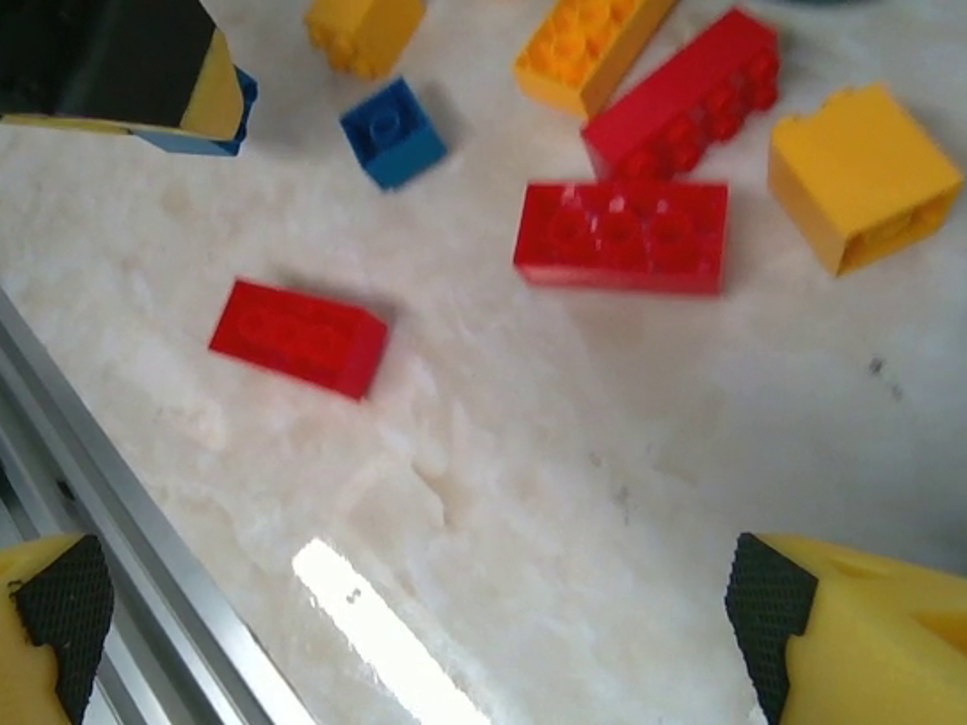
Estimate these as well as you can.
Question: If the camera may only move in a straight line, which of the yellow brick at pixel <863, 178> or the blue brick at pixel <395, 143> is the longer trip to bump? Format: JSON
Answer: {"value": "the blue brick"}

Question: If a tool sweeps the blue brick at pixel <395, 143> rightward in the camera image, does the blue brick at pixel <395, 143> get closer to the yellow brick at pixel <863, 178>? Format: JSON
Answer: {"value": "yes"}

Question: If the blue brick at pixel <395, 143> rolls and bumps the yellow brick at pixel <863, 178>, does the yellow brick at pixel <863, 178> get pushed left or right as the camera sees it? Format: JSON
Answer: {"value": "right"}

Question: Suppose scene points in front of the lens get negative z values. Which object's z is the minimum of the two, the yellow brick at pixel <863, 178> or the blue brick at pixel <395, 143>? Format: JSON
Answer: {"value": "the blue brick"}

